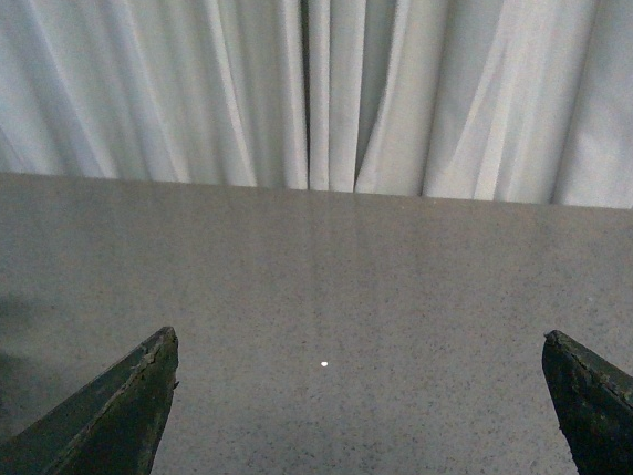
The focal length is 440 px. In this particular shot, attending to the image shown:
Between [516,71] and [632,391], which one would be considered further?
[516,71]

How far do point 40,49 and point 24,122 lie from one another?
148 mm

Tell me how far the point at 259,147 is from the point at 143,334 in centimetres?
35.4

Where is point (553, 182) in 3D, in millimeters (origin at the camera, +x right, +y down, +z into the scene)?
(331, -77, 606)

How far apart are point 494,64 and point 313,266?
31.1 cm

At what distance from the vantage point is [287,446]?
0.320 m

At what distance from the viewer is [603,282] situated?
0.463m

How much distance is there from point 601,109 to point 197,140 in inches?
22.14

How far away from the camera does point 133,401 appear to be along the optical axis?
0.258 ft

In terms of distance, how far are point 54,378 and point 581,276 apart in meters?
0.535

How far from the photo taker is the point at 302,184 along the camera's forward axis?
68.4 centimetres

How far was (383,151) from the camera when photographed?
2.056ft

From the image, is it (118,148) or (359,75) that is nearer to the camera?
(359,75)

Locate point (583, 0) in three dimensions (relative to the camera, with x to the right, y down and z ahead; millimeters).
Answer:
(298, -264, 485)

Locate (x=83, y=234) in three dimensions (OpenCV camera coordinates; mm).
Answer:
(-317, -4, 603)

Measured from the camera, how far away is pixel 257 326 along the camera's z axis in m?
0.432

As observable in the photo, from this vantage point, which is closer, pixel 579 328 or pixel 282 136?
pixel 579 328

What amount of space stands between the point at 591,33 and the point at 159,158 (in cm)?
62.7

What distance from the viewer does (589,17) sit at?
0.492 meters

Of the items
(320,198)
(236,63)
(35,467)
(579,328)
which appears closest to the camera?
(35,467)

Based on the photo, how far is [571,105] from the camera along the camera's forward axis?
54.5cm

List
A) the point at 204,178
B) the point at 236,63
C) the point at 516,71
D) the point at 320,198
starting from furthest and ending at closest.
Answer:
1. the point at 204,178
2. the point at 320,198
3. the point at 236,63
4. the point at 516,71

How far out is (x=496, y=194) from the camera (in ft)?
2.050
